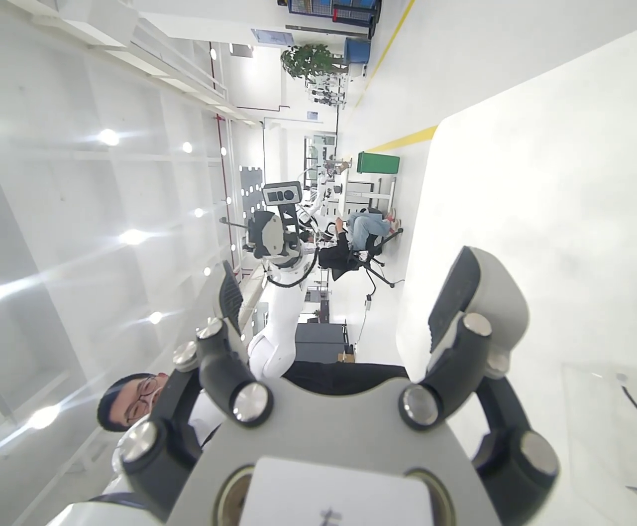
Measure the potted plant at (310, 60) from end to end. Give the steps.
Actual size: about 106.8 cm
Edge pixels: (282, 66), (333, 56)
Apparent size = sqrt((333 - 282)^2 + (66 - 56)^2) = 52 px
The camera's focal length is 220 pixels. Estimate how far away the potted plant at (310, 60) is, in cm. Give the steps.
Depth = focal length * actual size / apparent size = 220 * 106.8 / 52 = 451.8 cm
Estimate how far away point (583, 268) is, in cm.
19.6
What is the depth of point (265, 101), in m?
5.973
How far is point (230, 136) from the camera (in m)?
6.211
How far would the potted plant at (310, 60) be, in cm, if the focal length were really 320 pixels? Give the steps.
Depth = focal length * actual size / apparent size = 320 * 106.8 / 52 = 657.2 cm
